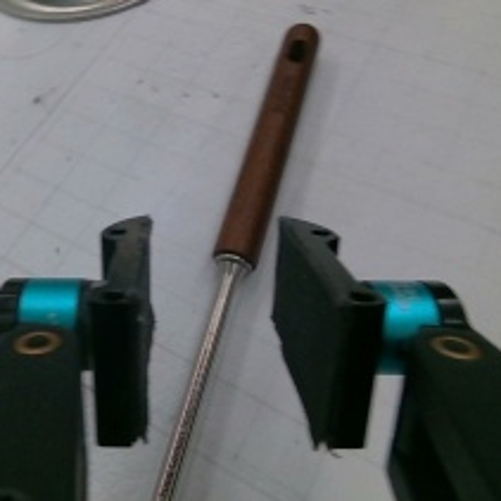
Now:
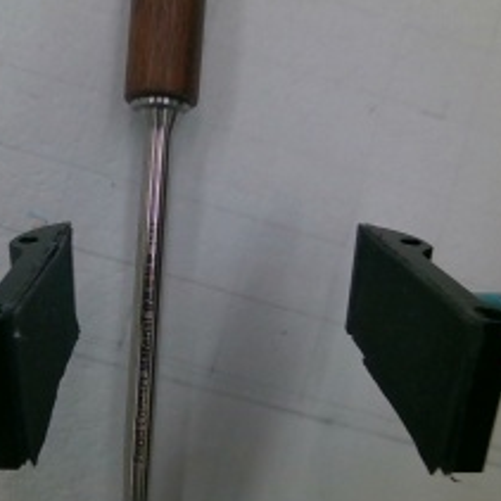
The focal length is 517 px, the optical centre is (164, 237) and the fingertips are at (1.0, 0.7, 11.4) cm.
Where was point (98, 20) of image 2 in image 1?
[209, 214]
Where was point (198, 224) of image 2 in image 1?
[246, 347]
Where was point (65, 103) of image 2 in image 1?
[177, 257]
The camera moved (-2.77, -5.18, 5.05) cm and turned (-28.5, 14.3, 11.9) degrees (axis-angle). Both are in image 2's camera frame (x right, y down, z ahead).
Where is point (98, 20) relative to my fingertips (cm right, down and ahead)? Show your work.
Match in image 1: (209, 214)
Lens distortion: small
Without the rotation = (209, 214) rotated by (28.5, -14.3, -11.9) degrees = (36, -72)
Shift in y = -72 - 20 = -92 px
Pixels from centre = -72 - 237 = -309 px
Depth = (focal length * move down - pixels from centre * move ahead) / shift = (517 * (-5.18) - (-309) * 5.05) / (-92) = (-2678.06 - (-1560.45)) / (-92) = -1117.61 / (-92) = 12.1 cm
Right of the camera = (x - centre x) * depth / focal length = (98 - 164) * 12.1 / 517 = -1.5 cm
Down from the camera = (y - centre y) * depth / focal length = (20 - 237) * 12.1 / 517 = -5.1 cm
Offset = (right, down, depth) - fingertips = (-1.5, -5.1, 12.1) - (1.0, 0.7, 11.4) = (-2.5, -5.8, 0.7) cm
Would closing now pinch that exact spot? no
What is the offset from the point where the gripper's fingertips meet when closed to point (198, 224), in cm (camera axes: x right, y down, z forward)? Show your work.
Match in image 1: (246, 347)
Lens distortion: small
Without the rotation = (246, 347) rotated by (28.5, -14.3, -11.9) degrees = (108, 79)
Shift in y = 79 - 224 = -145 px
Pixels from centre = 79 - 237 = -158 px
Depth = (focal length * move down - pixels from centre * move ahead) / shift = (517 * (-5.18) - (-158) * 5.05) / (-145) = (-2678.06 - (-797.9)) / (-145) = -1880.16 / (-145) = 13.0 cm
Right of the camera = (x - centre x) * depth / focal length = (198 - 164) * 13.0 / 517 = 0.9 cm
Down from the camera = (y - centre y) * depth / focal length = (224 - 237) * 13.0 / 517 = -0.3 cm
Offset = (right, down, depth) - fingertips = (0.9, -0.3, 13.0) - (1.0, 0.7, 11.4) = (-0.1, -1.0, 1.6) cm
Would closing now pinch that exact spot? no
